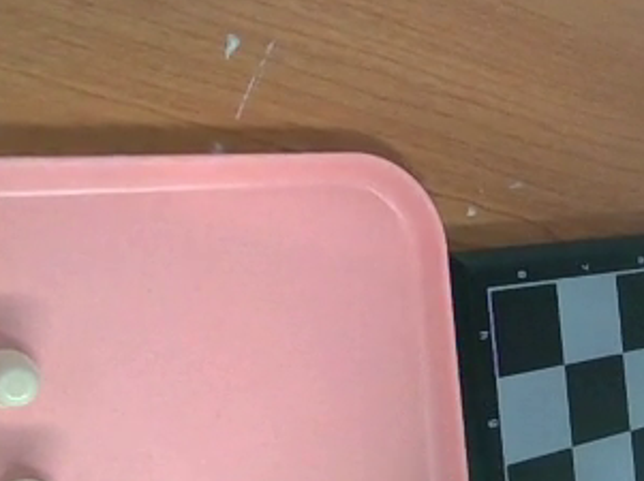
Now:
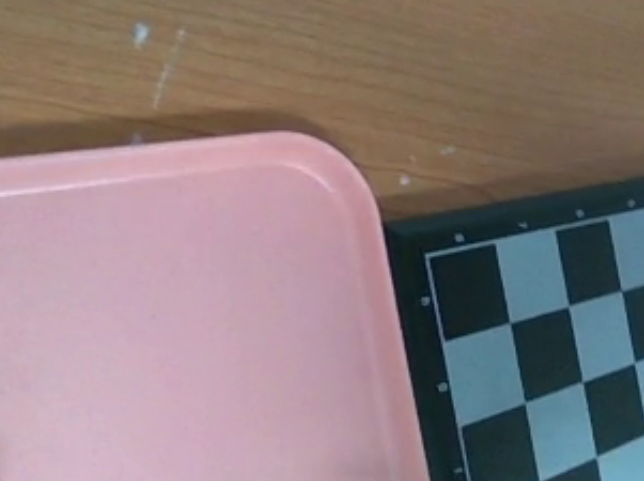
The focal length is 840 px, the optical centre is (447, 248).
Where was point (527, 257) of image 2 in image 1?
[586, 299]
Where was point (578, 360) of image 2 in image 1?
[627, 407]
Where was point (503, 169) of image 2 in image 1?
[568, 209]
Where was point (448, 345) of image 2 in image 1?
[502, 381]
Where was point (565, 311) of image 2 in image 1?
[619, 356]
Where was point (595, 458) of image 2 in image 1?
out of view
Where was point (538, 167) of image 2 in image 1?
[601, 210]
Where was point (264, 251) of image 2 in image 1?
[330, 270]
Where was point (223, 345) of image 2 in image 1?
[282, 361]
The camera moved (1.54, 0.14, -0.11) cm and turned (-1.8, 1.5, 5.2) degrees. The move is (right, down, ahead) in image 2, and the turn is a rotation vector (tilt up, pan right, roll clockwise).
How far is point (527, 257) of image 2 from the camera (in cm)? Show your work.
Match in image 1: (586, 299)
Lens distortion: small
Corrected for the turn = (586, 299) rotated by (1.8, -1.5, -5.2) degrees = (566, 261)
Parallax in x = 566 − 527 = 39 px
Pixels from centre = 566 − 447 = 119 px
Depth = (focal length × move right − pixels from centre × move ahead) / parallax = (840 × 1.54 − 119 × (-0.11)) / 39 = (1293.6 − (-13.09)) / 39 = 1306.69 / 39 = 33.5 cm
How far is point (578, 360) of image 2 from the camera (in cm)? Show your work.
Match in image 1: (627, 407)
Lens distortion: small
Corrected for the turn = (627, 407) rotated by (1.8, -1.5, -5.2) degrees = (616, 363)
Parallax in x = 616 − 578 = 38 px
Pixels from centre = 616 − 447 = 169 px
Depth = (focal length × move right − pixels from centre × move ahead) / parallax = (840 × 1.54 − 169 × (-0.11)) / 38 = (1293.6 − (-18.59)) / 38 = 1312.19 / 38 = 34.5 cm
